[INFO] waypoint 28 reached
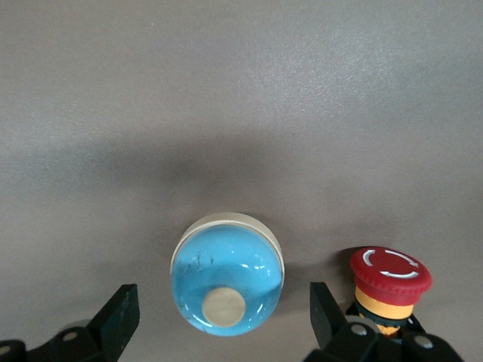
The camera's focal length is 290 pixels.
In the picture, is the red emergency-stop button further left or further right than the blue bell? Right.
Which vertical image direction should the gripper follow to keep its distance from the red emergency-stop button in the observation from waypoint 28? Down.
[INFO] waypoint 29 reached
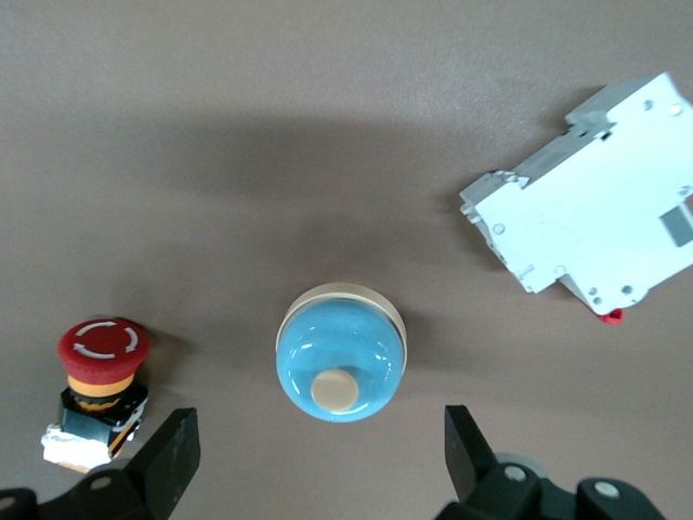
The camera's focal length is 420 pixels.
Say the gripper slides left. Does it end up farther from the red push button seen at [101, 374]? No.
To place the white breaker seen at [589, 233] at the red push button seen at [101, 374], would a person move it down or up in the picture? Down.
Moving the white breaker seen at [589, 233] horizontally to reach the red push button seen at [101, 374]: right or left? Left.
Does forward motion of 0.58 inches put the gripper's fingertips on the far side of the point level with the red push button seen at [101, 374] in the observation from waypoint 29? No.
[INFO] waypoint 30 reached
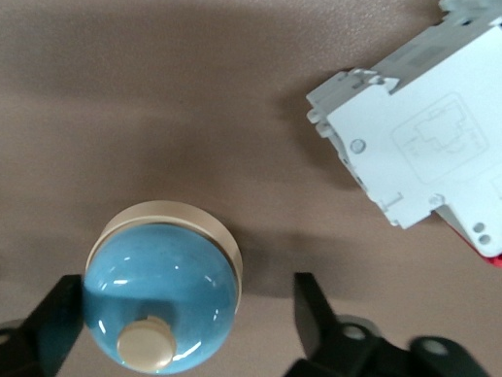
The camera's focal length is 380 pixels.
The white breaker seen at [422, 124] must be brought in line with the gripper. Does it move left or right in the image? Left.
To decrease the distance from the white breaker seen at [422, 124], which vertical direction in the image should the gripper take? Up.
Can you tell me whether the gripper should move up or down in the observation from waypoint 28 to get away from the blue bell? Down.
